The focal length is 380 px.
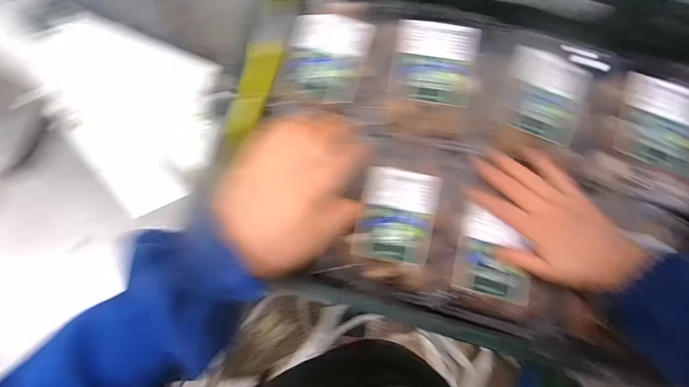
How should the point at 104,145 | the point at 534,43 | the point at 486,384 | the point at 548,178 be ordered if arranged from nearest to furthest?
the point at 548,178
the point at 534,43
the point at 104,145
the point at 486,384

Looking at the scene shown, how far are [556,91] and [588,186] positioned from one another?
0.118 metres

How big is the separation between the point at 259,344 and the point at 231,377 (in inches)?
5.82

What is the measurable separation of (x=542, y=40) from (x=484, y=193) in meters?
0.200

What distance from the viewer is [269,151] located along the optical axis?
0.942 feet

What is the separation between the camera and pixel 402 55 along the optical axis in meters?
0.446

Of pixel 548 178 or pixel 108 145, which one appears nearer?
pixel 548 178

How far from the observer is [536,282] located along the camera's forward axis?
418 millimetres

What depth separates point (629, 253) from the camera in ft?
1.235

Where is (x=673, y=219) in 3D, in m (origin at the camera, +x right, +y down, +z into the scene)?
(0.365, 0.029, 0.425)

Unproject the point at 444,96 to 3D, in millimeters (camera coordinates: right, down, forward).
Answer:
(113, -111, 436)

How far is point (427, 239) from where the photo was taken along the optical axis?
1.355 ft

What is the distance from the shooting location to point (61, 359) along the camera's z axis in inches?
9.57

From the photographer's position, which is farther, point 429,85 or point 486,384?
point 486,384

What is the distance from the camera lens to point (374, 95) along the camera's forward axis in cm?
43.9

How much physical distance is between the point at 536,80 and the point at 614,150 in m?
0.117

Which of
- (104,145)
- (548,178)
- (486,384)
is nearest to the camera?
(548,178)

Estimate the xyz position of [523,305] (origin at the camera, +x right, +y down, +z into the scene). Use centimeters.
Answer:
(19.0, 11.9, 40.7)

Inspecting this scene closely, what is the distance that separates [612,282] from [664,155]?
6.22 inches

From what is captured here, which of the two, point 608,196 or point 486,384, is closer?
point 608,196

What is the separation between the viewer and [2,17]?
0.606 meters

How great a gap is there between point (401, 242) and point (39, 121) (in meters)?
0.612

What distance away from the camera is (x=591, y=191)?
0.450 m
